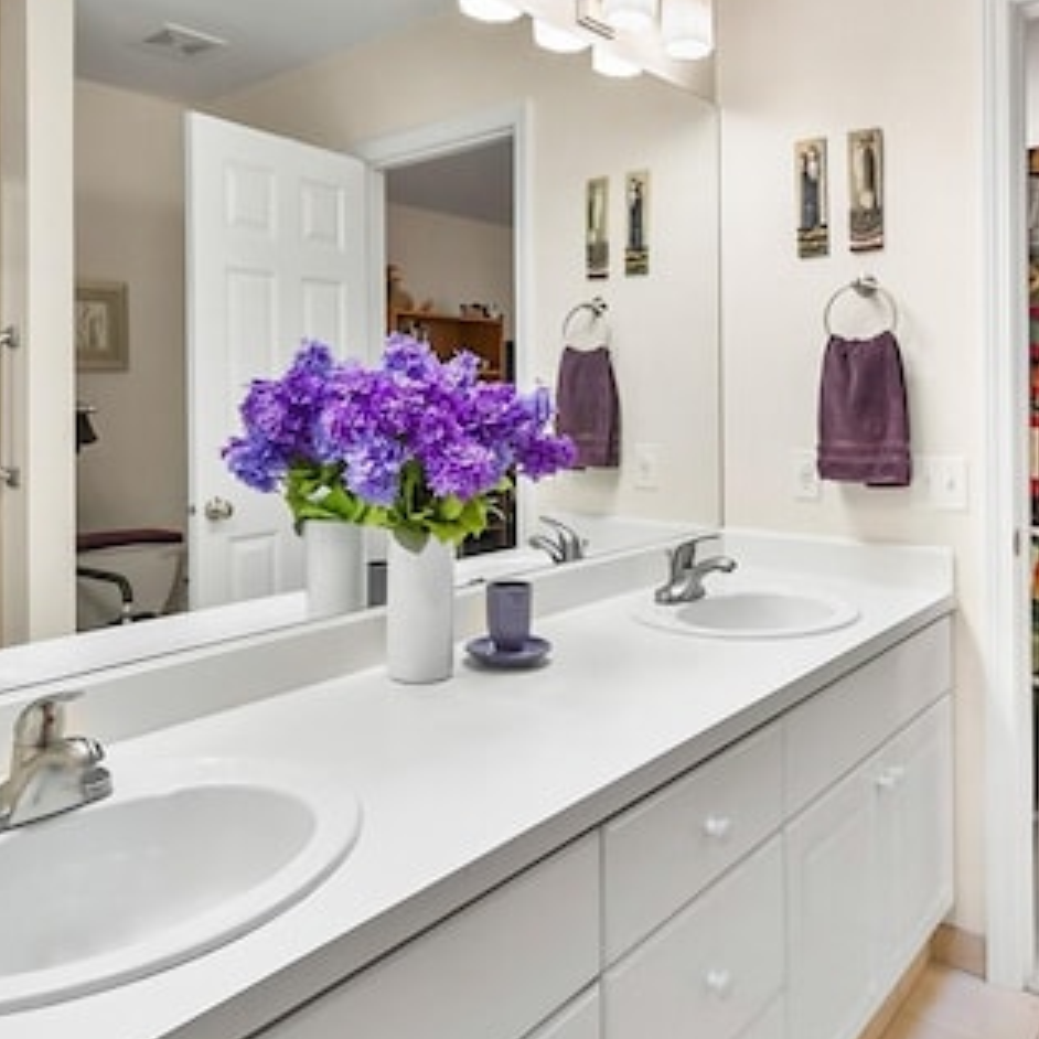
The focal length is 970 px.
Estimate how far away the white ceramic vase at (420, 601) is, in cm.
147.4
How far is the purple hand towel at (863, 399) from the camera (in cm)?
217.8
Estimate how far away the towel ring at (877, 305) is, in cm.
223.4
